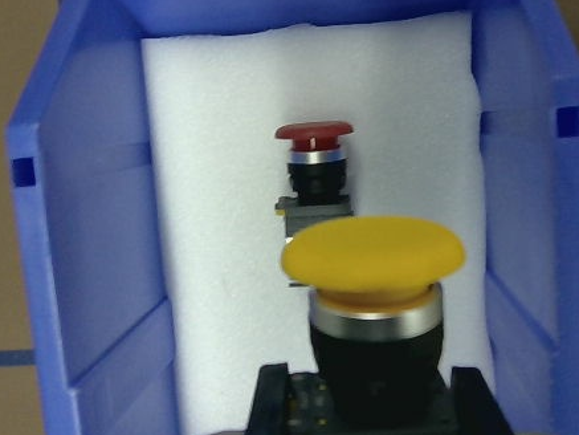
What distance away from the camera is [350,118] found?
315mm

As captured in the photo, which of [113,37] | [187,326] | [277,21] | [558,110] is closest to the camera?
[558,110]

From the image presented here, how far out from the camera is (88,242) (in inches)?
10.22

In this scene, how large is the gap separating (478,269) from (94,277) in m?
0.19

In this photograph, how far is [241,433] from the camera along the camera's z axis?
0.13 meters

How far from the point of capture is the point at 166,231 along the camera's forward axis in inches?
13.17

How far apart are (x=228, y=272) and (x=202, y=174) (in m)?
0.05

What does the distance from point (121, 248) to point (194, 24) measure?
4.66 inches

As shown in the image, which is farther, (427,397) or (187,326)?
(187,326)

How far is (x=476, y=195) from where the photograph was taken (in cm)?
31.3

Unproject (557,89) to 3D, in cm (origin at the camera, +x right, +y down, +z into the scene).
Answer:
(9.0, -4.3, 20.0)

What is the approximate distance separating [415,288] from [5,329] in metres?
0.32

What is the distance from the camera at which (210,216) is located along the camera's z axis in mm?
331

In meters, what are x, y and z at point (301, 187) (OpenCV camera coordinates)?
(0.006, -0.014, 0.296)

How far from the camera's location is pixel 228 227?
0.33m

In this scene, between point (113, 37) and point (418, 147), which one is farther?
point (418, 147)

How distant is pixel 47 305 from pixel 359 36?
0.627 feet

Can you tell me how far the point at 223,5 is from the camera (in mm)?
299

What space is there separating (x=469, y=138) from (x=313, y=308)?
19.7cm

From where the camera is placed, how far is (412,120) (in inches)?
12.25

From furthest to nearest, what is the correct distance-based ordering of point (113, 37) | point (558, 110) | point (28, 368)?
point (28, 368), point (113, 37), point (558, 110)

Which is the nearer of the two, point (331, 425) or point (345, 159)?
point (331, 425)

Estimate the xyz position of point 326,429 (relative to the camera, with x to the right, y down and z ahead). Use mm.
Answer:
(8, 44, 131)
